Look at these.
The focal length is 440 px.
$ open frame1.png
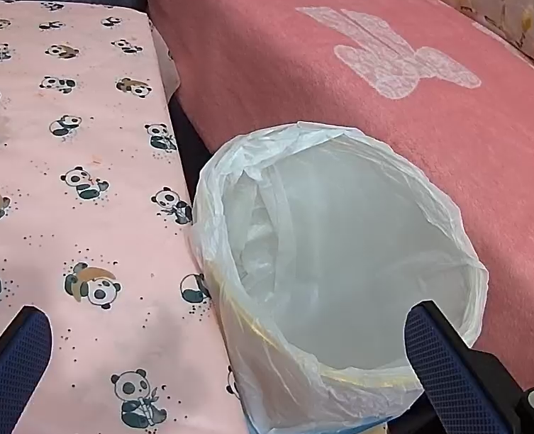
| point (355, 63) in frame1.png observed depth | 49 cm. |
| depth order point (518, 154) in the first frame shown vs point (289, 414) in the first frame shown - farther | Point (518, 154) in the first frame shown. |
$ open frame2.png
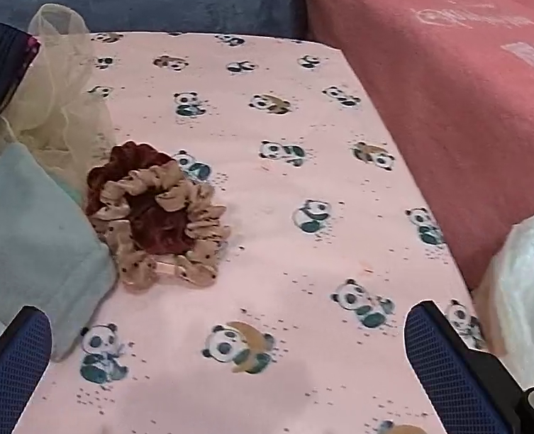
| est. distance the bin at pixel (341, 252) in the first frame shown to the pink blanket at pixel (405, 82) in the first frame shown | 22 cm. |
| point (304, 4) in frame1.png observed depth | 59 cm. |
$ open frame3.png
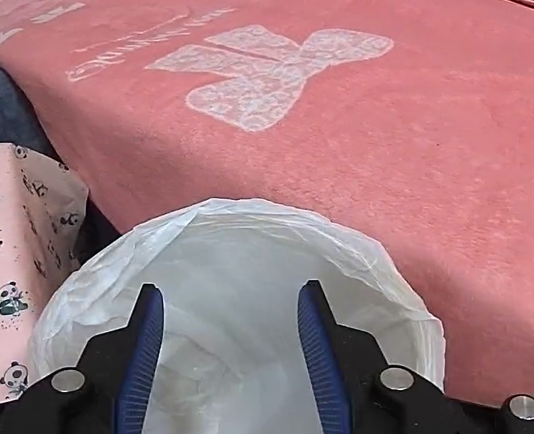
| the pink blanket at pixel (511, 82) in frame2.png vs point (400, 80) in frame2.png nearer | The pink blanket at pixel (511, 82) in frame2.png. |
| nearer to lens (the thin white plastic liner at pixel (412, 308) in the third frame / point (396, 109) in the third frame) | The thin white plastic liner at pixel (412, 308) in the third frame. |
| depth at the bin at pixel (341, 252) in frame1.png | 48 cm. |
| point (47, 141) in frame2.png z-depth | 26 cm. |
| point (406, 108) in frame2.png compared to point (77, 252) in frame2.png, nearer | Point (77, 252) in frame2.png. |
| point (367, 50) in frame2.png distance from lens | 59 cm. |
